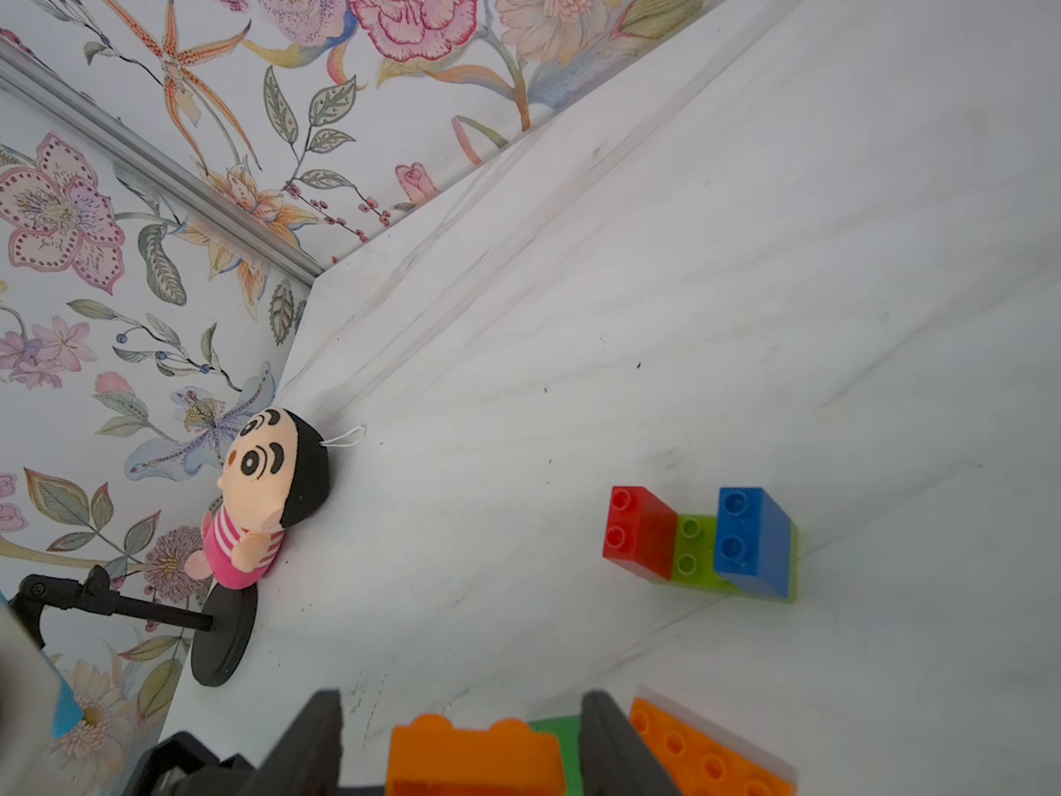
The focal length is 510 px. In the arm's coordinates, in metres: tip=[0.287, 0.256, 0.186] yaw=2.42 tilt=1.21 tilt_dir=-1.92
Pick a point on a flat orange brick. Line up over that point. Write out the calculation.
Flat orange brick: pixel (715, 780)
Going straight down, the gripper lands at: (753, 774)
Offset right in the picture ≈ -0.015 m
Offset up in the picture ≈ -0.001 m
Picture right, in the arm's axes = (cos(yaw), sin(yaw)) = (cos(2.42), sin(2.42)) = (-0.751, 0.661)
Picture up, in the arm's axes = (-sin(yaw), cos(yaw)) = (-0.661, -0.751)
Move = offset right * picture right + offset up * picture up = -0.015 * (-0.751, 0.661) + (-0.001) * (-0.661, -0.751) = (0.012, -0.009) m
Goal = tip + move = (0.287, 0.256) + (0.012, -0.009) = (0.299, 0.247) m
Length of the move = sqrt(0.012^2 + (-0.009)^2) = 0.015 m
Lined up before moving (within 0.02 m)? 0.015 < 0.02, so yes
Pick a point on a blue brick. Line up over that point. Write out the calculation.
Blue brick: pixel (753, 545)
Going straight down, the gripper lands at: (753, 774)
Offset right in the picture ≈ 0.031 m
Offset up in the picture ≈ 0.063 m
Picture right, in the arm's axes = (cos(yaw), sin(yaw)) = (cos(2.42), sin(2.42)) = (-0.751, 0.661)
Picture up, in the arm's axes = (-sin(yaw), cos(yaw)) = (-0.661, -0.751)
Move = offset right * picture right + offset up * picture up = 0.031 * (-0.751, 0.661) + 0.063 * (-0.661, -0.751) = (-0.065, -0.027) m
Goal = tip + move = (0.287, 0.256) + (-0.065, -0.027) = (0.222, 0.229) m
Length of the move = sqrt((-0.065)^2 + (-0.027)^2) = 0.070 m
Lined up before moving (within 0.02 m)? 0.070 >= 0.02, so no
